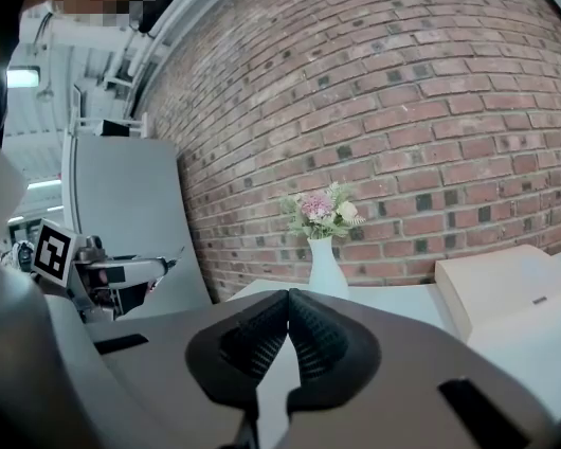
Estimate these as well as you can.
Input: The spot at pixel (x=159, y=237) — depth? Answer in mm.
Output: Around 703 mm.
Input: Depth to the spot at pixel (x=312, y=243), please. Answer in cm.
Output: Around 37.9 cm.
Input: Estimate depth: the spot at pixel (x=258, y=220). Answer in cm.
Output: Around 63.5 cm.
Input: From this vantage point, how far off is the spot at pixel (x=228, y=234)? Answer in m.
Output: Around 0.760 m.
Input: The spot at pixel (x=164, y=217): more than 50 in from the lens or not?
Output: Nope.
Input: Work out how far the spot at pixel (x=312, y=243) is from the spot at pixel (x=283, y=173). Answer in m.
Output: Around 0.276 m.
